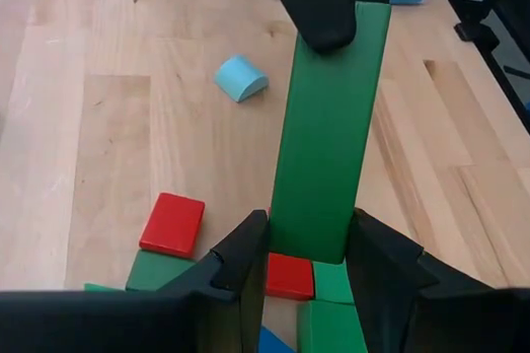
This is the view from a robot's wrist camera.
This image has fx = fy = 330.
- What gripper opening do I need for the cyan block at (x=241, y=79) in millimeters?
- 34 mm
